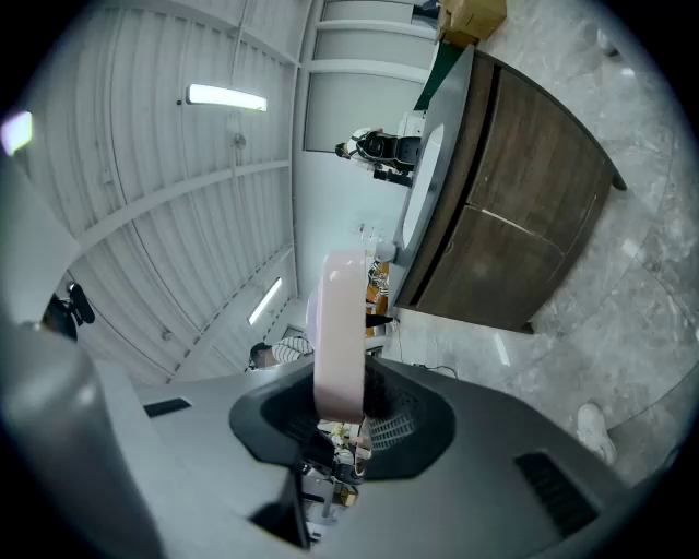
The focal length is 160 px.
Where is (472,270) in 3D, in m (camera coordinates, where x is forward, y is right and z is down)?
(0.462, 0.391, -0.039)

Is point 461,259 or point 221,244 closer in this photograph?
point 461,259

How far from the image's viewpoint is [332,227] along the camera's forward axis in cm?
346.6

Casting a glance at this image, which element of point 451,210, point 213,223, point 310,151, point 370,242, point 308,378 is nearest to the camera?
point 308,378

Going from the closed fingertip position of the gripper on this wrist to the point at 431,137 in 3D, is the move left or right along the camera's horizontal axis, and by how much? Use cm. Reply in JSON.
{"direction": "right", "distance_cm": 30.7}

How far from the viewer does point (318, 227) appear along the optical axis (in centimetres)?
352.6

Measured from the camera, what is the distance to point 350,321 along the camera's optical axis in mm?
79

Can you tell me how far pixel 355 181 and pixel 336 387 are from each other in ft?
10.878

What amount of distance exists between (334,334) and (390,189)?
324.9 centimetres

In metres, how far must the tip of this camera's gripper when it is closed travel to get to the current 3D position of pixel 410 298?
0.514

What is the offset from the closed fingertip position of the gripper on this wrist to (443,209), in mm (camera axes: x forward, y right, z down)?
(265, 245, -243)

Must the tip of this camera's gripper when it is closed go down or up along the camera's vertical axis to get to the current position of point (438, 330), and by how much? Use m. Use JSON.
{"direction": "down", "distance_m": 0.444}

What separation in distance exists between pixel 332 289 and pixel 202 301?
280.7 cm

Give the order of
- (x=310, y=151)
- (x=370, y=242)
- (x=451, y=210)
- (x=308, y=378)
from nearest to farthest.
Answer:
(x=308, y=378) → (x=451, y=210) → (x=310, y=151) → (x=370, y=242)

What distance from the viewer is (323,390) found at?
0.072m

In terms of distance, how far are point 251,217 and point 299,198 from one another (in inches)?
45.25

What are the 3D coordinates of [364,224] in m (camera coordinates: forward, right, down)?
(3.075, 0.244, -1.125)

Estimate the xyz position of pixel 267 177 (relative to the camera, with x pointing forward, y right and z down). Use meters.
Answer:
(2.431, -1.500, -1.861)

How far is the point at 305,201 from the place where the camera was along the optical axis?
3193 mm

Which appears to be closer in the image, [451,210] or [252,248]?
[451,210]

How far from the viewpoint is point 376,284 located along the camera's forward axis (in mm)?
3557

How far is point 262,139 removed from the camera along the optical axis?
6.240 feet

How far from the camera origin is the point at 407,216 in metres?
0.643

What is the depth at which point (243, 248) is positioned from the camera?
2493 mm

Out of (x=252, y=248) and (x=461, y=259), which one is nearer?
(x=461, y=259)

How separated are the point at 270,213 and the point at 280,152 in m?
1.182

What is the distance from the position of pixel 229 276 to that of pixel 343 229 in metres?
2.376
